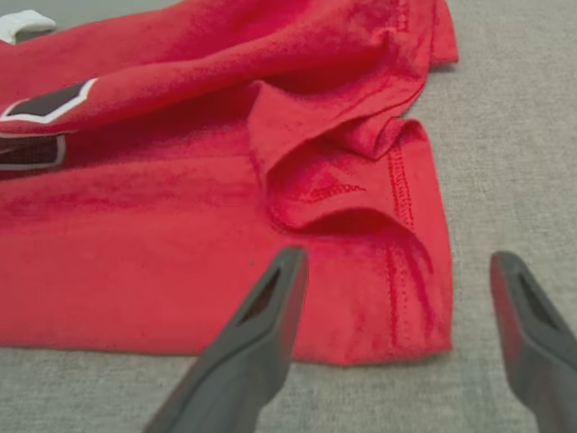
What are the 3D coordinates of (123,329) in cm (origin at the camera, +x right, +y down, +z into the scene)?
(-4.6, 3.2, 14.5)

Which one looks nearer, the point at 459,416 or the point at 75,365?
the point at 459,416

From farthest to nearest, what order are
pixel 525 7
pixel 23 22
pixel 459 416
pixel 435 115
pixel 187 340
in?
pixel 23 22, pixel 525 7, pixel 435 115, pixel 187 340, pixel 459 416

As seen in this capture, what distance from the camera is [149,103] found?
7.37 inches

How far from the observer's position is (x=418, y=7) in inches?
8.17

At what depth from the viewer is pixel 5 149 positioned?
0.188 meters

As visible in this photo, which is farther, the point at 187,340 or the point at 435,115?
the point at 435,115

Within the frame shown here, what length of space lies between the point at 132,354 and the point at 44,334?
0.088 feet

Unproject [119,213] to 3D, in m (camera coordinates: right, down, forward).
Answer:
(-0.056, -0.001, 0.178)

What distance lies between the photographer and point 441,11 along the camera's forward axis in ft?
0.690

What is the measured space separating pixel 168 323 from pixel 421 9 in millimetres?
169

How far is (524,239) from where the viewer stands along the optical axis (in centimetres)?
13.9

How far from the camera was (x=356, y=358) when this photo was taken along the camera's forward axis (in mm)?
121

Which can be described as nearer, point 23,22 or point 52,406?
point 52,406

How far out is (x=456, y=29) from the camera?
0.240 meters

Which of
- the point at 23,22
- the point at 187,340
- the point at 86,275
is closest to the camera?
the point at 187,340

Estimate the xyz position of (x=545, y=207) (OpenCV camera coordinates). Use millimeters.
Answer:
(87, -4, 145)

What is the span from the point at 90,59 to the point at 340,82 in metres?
0.114

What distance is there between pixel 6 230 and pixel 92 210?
29 millimetres

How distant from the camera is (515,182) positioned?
0.510 ft

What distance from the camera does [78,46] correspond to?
24.1 centimetres

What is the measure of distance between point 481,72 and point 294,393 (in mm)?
166
